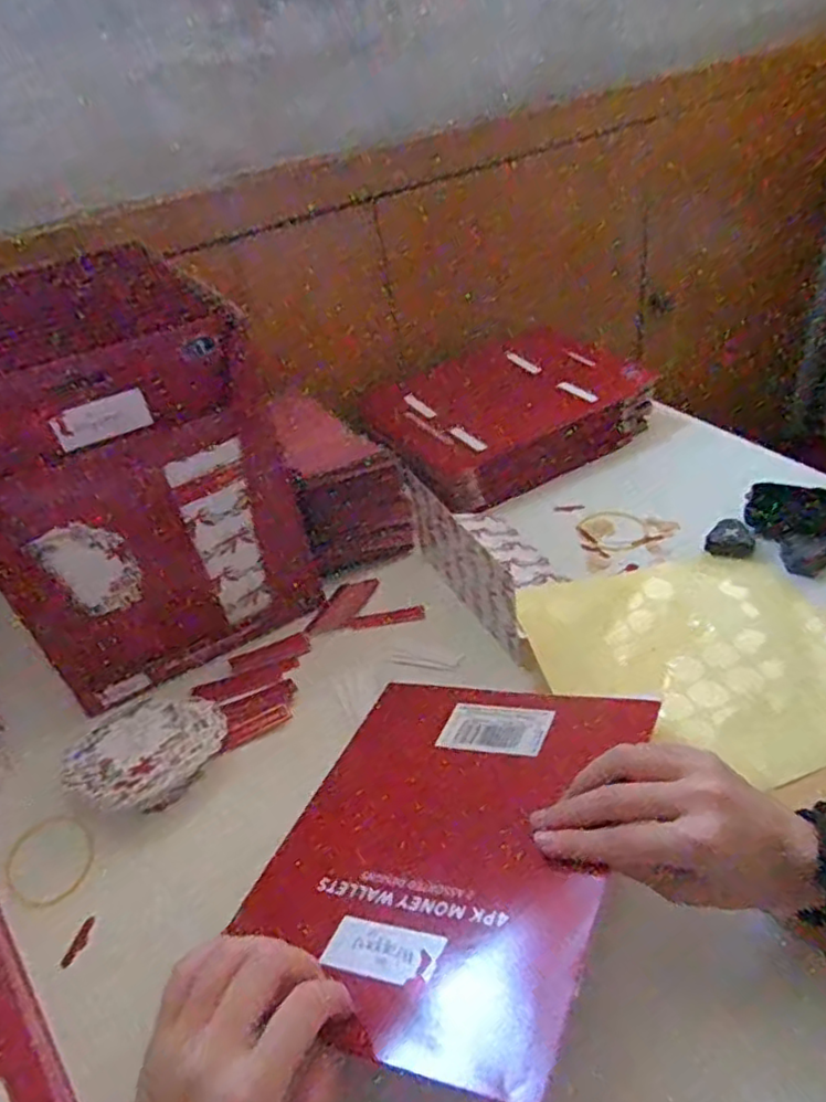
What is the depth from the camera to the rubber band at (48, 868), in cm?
44.2
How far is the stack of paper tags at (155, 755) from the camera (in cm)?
47.2
